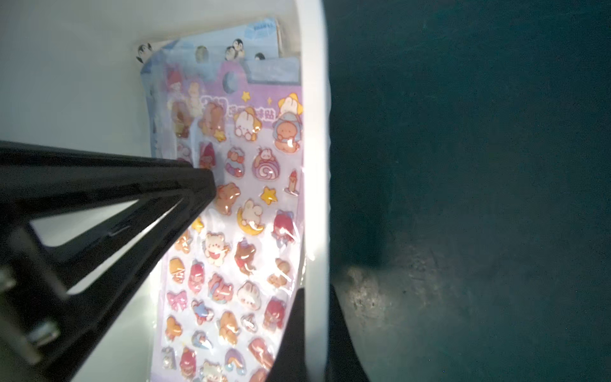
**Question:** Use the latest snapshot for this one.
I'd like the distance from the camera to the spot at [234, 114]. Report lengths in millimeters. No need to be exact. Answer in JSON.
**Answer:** {"estimate_mm": 120}

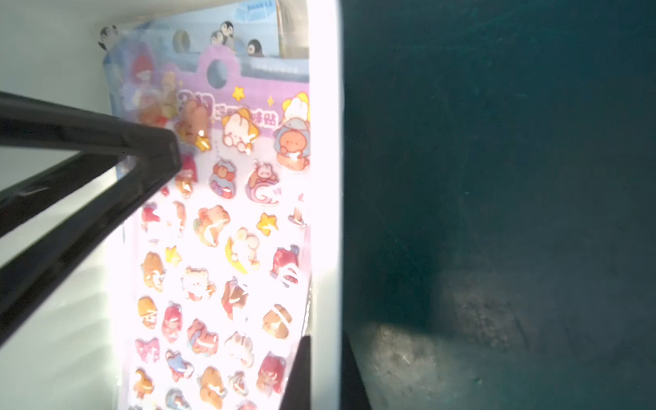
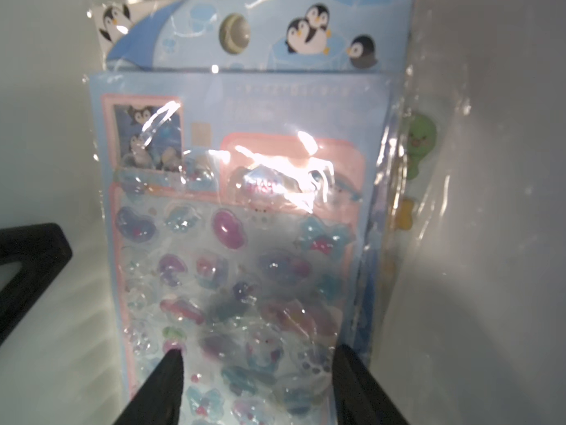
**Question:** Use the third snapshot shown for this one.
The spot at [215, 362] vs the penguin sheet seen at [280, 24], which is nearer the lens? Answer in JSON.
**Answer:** {"estimate": "penguin sheet seen at [280, 24]"}

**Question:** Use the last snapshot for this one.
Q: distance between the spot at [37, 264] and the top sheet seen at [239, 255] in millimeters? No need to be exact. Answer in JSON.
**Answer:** {"estimate_mm": 74}

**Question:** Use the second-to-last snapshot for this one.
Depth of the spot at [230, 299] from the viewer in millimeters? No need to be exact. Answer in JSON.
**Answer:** {"estimate_mm": 127}

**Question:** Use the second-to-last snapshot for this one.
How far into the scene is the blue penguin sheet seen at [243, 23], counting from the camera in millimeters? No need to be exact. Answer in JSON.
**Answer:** {"estimate_mm": 106}

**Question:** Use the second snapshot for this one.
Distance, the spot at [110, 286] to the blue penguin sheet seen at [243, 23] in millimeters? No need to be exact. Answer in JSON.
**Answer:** {"estimate_mm": 146}

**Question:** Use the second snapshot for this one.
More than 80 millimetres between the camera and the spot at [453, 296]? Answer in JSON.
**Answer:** {"estimate": true}

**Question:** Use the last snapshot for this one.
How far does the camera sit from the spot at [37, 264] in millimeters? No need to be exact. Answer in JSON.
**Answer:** {"estimate_mm": 89}

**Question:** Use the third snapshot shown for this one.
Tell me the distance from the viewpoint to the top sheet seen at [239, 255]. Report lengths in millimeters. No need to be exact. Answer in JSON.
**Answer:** {"estimate_mm": 99}

